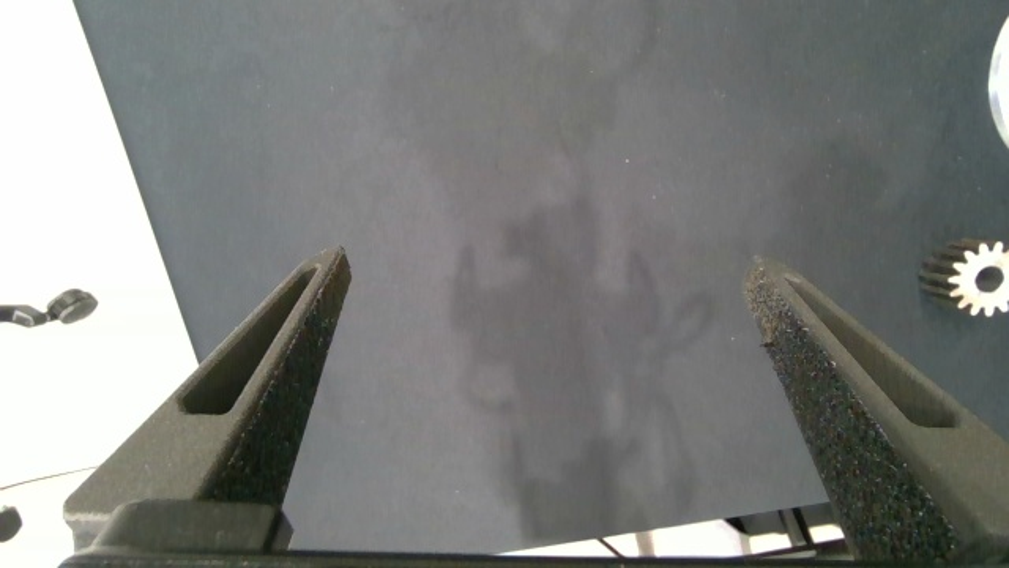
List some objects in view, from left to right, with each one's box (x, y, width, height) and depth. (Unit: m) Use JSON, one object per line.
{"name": "black plastic part", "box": [65, 249, 285, 300], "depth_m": 0.072}
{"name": "black plastic part", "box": [746, 260, 263, 302], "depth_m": 0.071}
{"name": "white gear", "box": [948, 241, 61, 76], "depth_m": 0.291}

